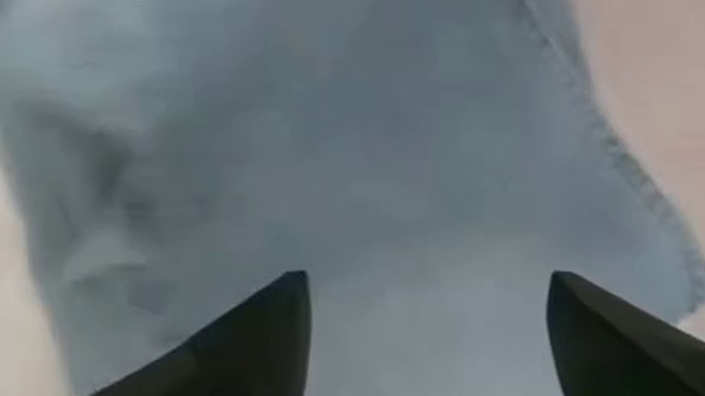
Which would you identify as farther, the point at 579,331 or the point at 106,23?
the point at 106,23

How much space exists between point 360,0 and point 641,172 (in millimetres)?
155

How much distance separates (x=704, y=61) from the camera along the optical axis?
0.28m

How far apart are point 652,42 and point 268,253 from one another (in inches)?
8.65

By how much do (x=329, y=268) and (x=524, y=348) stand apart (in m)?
0.09

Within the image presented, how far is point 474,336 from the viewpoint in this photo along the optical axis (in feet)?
0.74

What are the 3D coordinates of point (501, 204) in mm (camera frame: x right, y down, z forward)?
(66, 3, 246)

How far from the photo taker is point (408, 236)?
233 millimetres

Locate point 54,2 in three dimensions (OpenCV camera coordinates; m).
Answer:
(-0.115, -0.075, 0.219)

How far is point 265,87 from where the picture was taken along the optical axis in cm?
23.1

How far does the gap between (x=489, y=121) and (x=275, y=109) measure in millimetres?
97

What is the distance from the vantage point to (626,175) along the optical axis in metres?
0.26

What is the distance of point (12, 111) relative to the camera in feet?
0.72

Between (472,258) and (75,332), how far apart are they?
15.7 centimetres

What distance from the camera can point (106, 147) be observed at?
0.712 ft

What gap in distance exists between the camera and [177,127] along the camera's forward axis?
22.1 centimetres

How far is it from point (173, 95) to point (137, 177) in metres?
0.03

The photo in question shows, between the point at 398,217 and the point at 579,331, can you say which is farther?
the point at 398,217

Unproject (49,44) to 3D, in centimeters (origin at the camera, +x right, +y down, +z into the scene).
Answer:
(-11.6, -5.9, 21.8)

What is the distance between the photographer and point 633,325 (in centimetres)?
7.9
